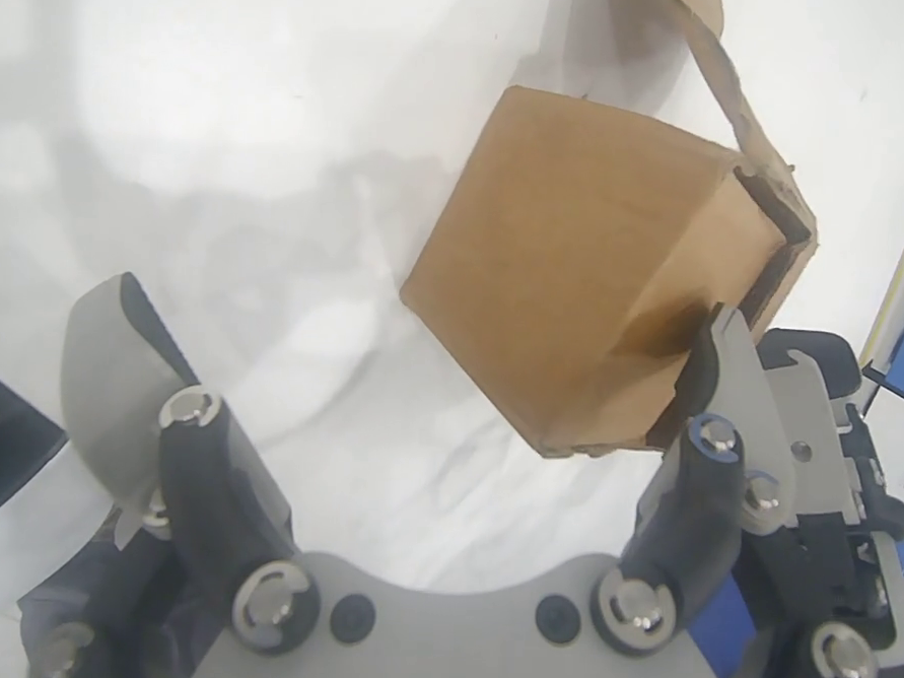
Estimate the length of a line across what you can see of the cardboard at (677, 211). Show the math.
Actual size ≈ 10.2 cm
Endpoints: (498, 102), (792, 282)
Size in pixels = √((792 − 498)² + (282 − 102)²) = 345 px
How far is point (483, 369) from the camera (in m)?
0.143
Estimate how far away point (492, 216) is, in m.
0.150
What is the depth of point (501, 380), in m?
0.138
